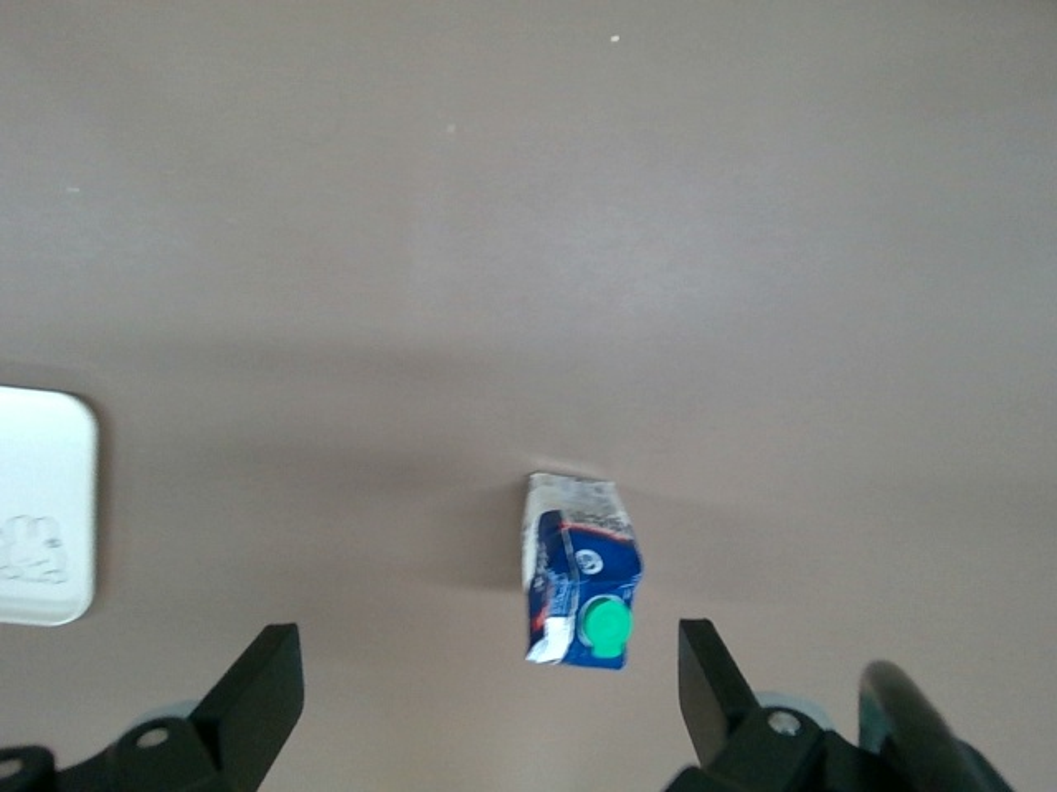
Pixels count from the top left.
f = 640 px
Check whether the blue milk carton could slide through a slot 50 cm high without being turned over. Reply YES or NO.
YES
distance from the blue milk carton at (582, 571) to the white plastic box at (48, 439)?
The distance of the blue milk carton at (582, 571) from the white plastic box at (48, 439) is about 50.0 cm.
